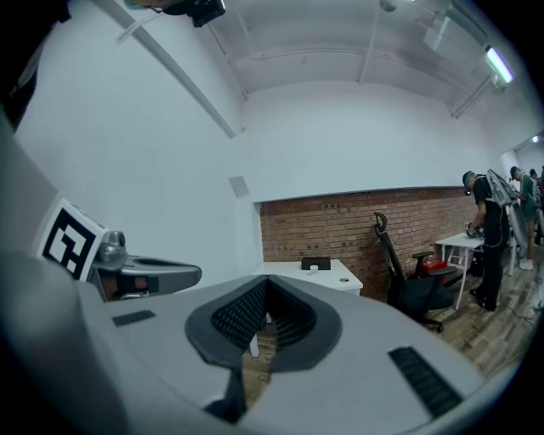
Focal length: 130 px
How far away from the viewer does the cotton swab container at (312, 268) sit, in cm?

It's 87.4 centimeters away.

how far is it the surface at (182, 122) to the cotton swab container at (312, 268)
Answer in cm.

It's about 136.1 centimeters.

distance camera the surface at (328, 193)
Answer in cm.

Estimated at 114.6 centimeters.

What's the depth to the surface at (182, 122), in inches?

25.0 inches, roughly.

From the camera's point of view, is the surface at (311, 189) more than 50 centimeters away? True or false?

True.

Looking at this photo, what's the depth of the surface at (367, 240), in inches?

That's 44.8 inches.

